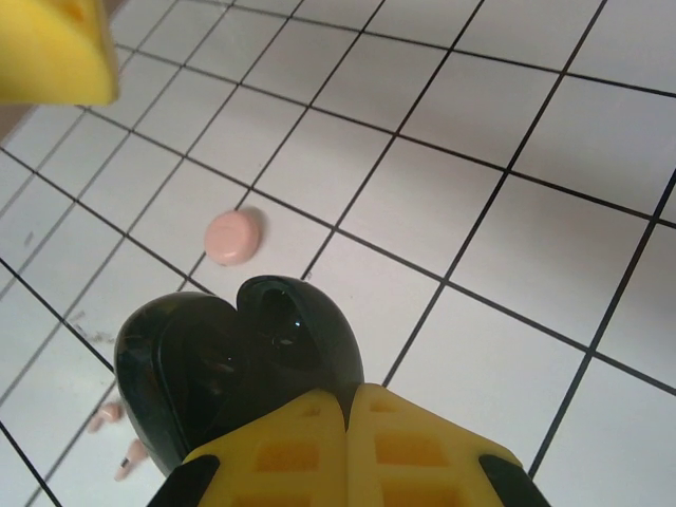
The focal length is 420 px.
please estimate depth for the black charging case @ x=212, y=360
No need to be exact.
about 3 in
Give the depth of the pink earbuds @ x=132, y=455 relative to the camera. No need to be exact.
about 13 in
Please report the distance between the lens and point x=395, y=26. No need to be exact.
about 16 in
I want to know how far point x=248, y=236 is from the camera. No need to be exact.
about 14 in
